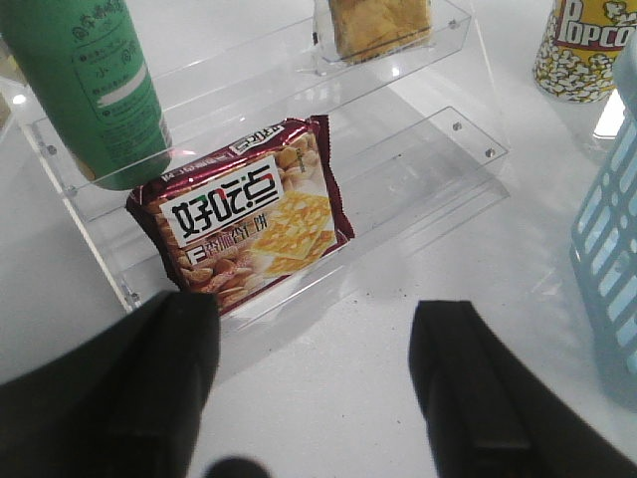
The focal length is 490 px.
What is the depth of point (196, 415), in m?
0.10
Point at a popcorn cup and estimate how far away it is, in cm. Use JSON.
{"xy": [578, 50], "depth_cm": 48.6}
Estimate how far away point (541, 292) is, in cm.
39.8
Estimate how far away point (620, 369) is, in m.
0.36
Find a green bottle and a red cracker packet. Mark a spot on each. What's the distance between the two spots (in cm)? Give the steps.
Green bottle: pixel (90, 84), depth ≈ 26.7 cm
Red cracker packet: pixel (244, 214), depth ≈ 33.0 cm
Difference across the image ≈ 10.2 cm
Depth difference = 33.0 - 26.7 = 6.3 cm
Straight-line distance = √(difference across the image² + depth difference²) = √(10.2² + 6.3²) = 12.0 cm
